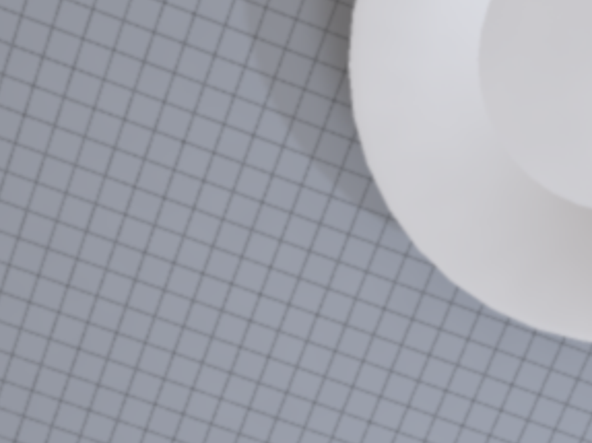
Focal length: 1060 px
Need depth of the point at (531, 217) from the camera. Use millimetres. Reply in plain English.
About 277 millimetres.
Need depth of the point at (112, 124) from the camera. Use millimetres. Reply in plain English.
About 292 millimetres.
Need depth of the point at (527, 110) from the camera. Use millimetres. Reply in plain English.
About 273 millimetres.
Need depth of the point at (491, 215) from the camera. Use millimetres. Reply in plain English.
About 276 millimetres.
Kindly provide the distance between the point at (531, 217) and the point at (527, 110). Use millimetres. Reply in plain English.
Roughly 29 millimetres.
Please give distance of the point at (491, 215) from the point at (112, 124). Use millimetres. Reply in plain English.
Looks like 104 millimetres.
